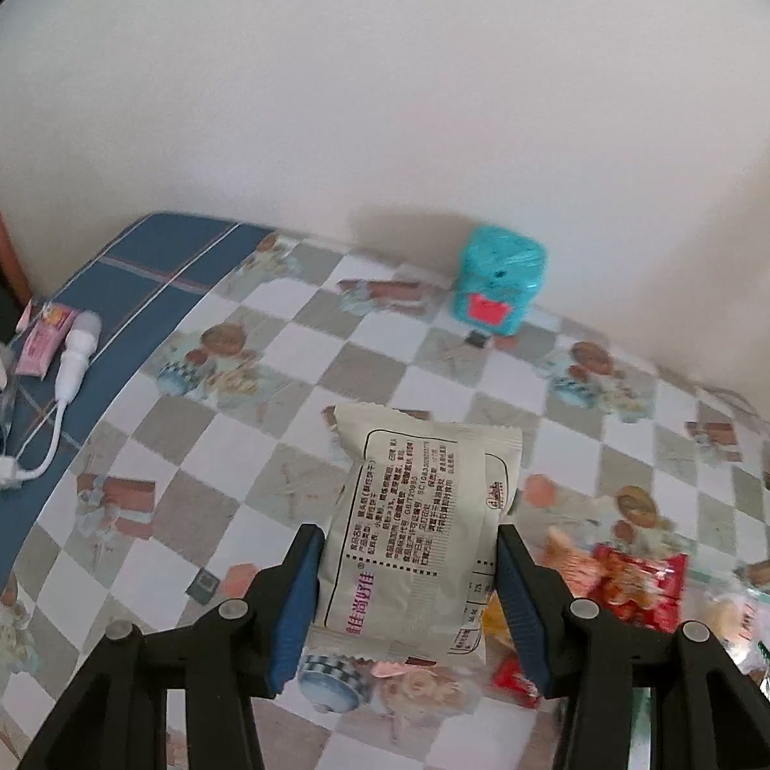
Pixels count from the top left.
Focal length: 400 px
Does the white snack packet fit in 3 cm of space side to side? Yes or no? -> no
Camera-to-white snack packet range? Reply in plain English. -> The white snack packet appears at a camera distance of 10.7 cm.
